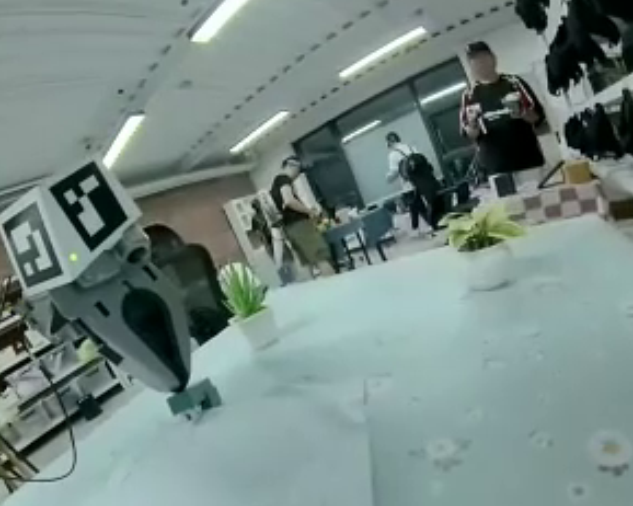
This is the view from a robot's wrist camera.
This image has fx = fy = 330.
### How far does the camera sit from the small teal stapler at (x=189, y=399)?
approximately 0.24 metres

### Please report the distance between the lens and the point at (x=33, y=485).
approximately 0.23 metres

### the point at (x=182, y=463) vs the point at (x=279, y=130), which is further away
the point at (x=279, y=130)

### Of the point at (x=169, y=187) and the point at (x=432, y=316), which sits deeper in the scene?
the point at (x=169, y=187)

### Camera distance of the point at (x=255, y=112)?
approximately 5.44 metres

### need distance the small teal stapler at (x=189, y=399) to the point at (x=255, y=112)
approximately 5.79 metres

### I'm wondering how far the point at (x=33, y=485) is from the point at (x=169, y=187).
approximately 5.47 metres

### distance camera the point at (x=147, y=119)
approximately 3.96 metres

